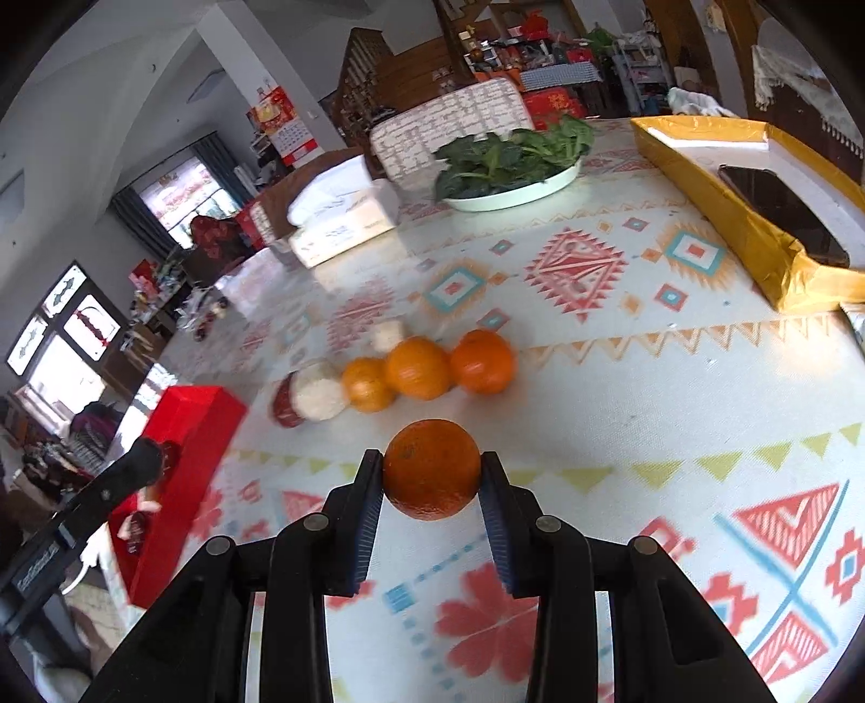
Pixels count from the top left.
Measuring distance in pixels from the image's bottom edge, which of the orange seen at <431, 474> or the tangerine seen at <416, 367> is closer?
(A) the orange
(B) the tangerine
A
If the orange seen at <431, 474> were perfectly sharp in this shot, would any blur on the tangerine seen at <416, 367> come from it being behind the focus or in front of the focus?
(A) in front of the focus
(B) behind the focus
B
